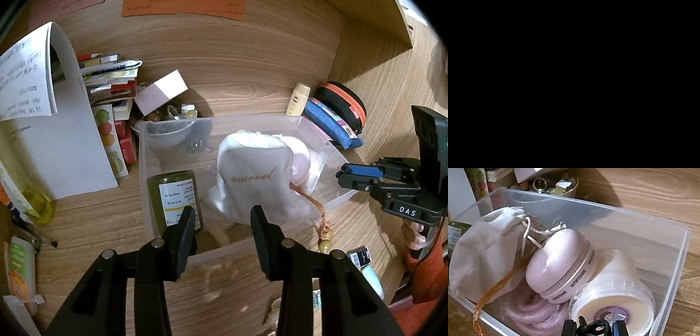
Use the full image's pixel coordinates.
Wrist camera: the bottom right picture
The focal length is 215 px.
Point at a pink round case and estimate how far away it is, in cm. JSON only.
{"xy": [560, 266], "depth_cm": 15.4}
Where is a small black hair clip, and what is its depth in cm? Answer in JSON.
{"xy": [593, 333], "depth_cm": 11.8}
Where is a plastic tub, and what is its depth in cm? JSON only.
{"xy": [613, 308], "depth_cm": 15.7}
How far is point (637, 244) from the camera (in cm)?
22.5
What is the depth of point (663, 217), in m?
0.323
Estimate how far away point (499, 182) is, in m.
0.282
